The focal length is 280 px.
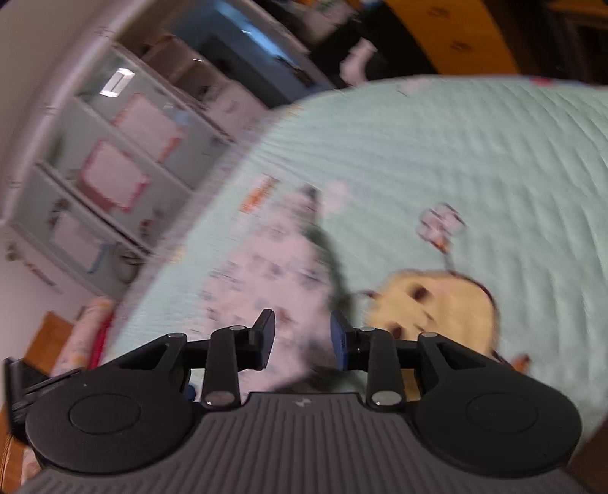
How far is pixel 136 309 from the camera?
3.120 ft

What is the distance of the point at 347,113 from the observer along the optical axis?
1.348 ft

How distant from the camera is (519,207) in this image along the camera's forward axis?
0.122 meters

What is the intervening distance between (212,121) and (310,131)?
2.059 metres

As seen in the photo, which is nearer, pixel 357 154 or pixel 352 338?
pixel 352 338

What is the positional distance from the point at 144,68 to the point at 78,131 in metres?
0.844

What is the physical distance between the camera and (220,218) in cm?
66.1

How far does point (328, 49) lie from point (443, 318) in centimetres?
167.1

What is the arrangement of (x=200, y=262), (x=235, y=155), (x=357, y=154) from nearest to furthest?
(x=357, y=154) < (x=200, y=262) < (x=235, y=155)

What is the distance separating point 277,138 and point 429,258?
61.2 cm

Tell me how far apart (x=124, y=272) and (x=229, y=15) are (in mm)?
4129

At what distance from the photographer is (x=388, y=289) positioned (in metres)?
0.169

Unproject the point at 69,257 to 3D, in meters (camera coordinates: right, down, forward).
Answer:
(-2.478, 0.080, 2.198)

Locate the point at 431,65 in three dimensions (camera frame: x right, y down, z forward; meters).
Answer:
(0.521, -0.766, 0.913)

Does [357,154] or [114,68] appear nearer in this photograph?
[357,154]

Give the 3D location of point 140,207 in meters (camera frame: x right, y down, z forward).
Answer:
(-1.535, -0.395, 2.289)

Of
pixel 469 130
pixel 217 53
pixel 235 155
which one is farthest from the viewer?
pixel 217 53

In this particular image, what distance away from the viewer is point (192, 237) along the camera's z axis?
31.68 inches

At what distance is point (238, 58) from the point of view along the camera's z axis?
363.3 cm

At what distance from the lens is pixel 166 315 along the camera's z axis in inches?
21.68

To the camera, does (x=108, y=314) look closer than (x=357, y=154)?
No

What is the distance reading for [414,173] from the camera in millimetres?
212

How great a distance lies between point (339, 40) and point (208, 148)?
1488 millimetres
